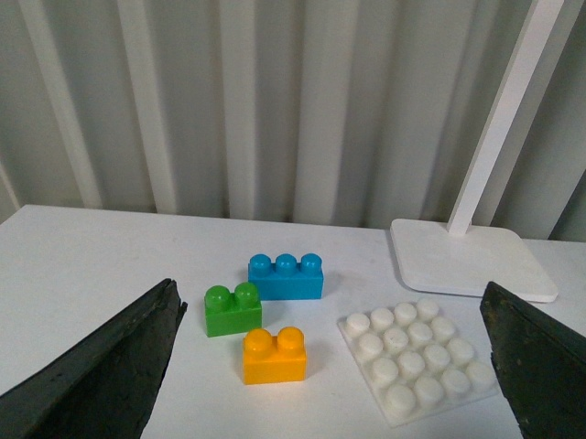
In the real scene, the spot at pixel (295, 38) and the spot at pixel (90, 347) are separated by 57.3 centimetres, point to point.
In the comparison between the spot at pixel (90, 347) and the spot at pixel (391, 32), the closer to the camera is the spot at pixel (90, 347).
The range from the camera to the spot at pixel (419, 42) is 53.4 centimetres.
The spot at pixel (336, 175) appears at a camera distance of 63.8 centimetres.
